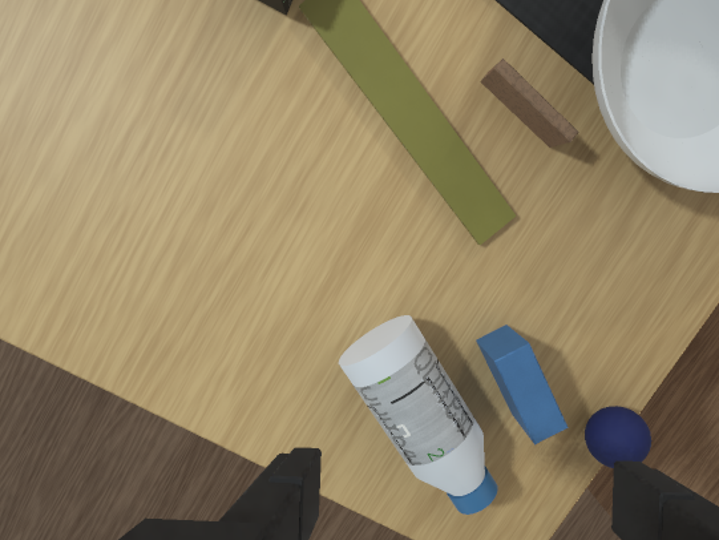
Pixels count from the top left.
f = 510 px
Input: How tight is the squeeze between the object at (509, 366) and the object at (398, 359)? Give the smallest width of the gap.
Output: 1in.
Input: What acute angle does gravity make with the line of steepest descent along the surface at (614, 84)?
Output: 56 deg.
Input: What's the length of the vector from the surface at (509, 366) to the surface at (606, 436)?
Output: 3in.
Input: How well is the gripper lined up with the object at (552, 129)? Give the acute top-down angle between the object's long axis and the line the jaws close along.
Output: 37 deg.
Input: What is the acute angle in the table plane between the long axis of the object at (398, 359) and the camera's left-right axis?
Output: 58 deg.
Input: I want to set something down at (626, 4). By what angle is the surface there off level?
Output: 38 deg.
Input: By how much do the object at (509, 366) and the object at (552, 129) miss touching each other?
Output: 4in.
